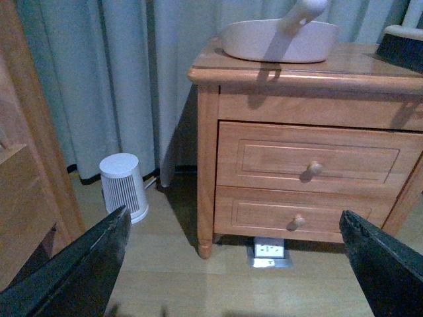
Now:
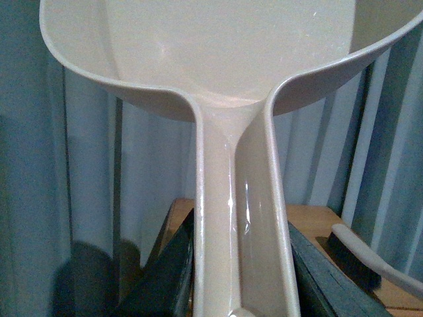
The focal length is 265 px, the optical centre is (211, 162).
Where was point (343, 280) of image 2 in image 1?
on the gripper
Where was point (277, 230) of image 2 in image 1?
moved
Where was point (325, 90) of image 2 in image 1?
moved
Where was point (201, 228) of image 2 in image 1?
moved
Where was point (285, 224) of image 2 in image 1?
moved
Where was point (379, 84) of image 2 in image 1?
out of view
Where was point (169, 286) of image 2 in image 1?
on the gripper
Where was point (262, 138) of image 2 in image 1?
moved
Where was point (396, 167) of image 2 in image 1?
out of view
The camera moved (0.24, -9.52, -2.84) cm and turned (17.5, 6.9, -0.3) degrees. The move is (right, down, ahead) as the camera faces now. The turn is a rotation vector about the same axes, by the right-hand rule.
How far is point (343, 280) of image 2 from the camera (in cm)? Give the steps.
In image 1: it moves with the camera, so can't triangulate
Depth by eye ≈ 6.7 cm
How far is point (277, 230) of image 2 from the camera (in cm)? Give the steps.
In image 1: it moved, so can't triangulate
Depth by eye ≈ 7.4 cm
